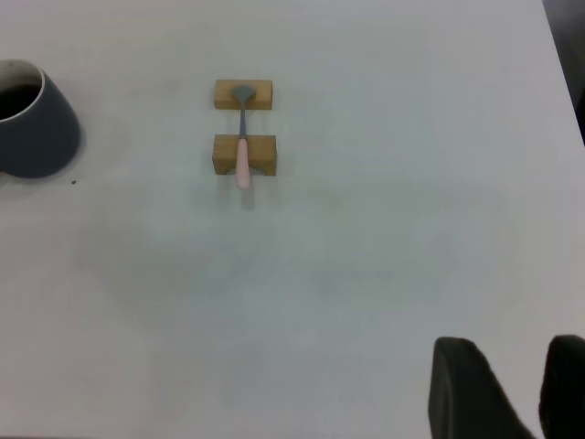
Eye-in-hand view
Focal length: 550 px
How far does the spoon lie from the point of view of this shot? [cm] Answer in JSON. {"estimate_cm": 53.4}
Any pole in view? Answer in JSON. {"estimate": false}
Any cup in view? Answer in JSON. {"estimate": true}
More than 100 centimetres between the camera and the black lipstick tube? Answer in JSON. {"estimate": null}
